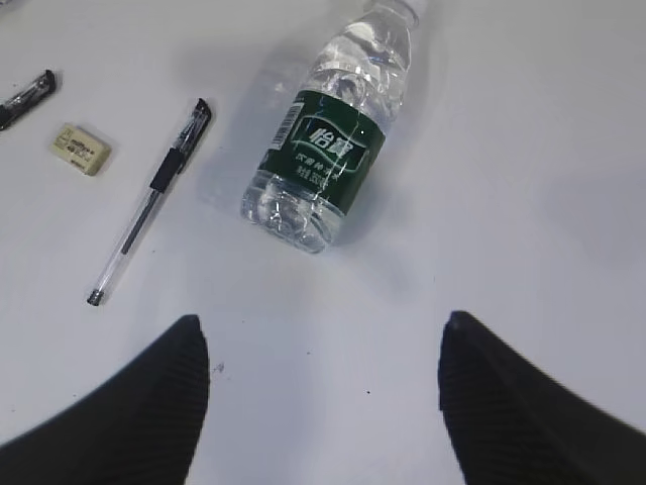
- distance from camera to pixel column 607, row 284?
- 12.4 inches.
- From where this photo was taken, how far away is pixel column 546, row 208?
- 12.7 inches.
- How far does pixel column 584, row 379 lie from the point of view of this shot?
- 12.1 inches.
